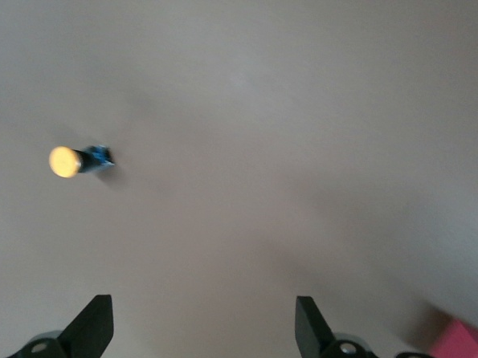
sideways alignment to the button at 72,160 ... left: 0.18 metres
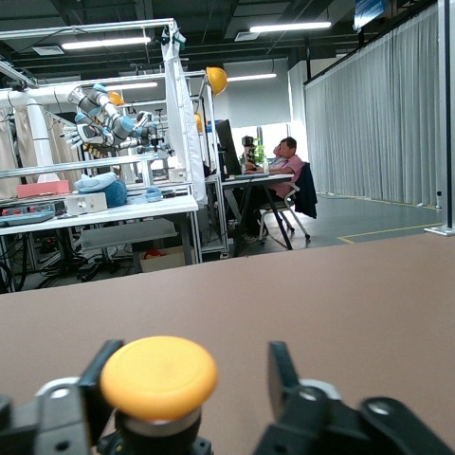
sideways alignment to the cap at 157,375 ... left: 0.01 metres
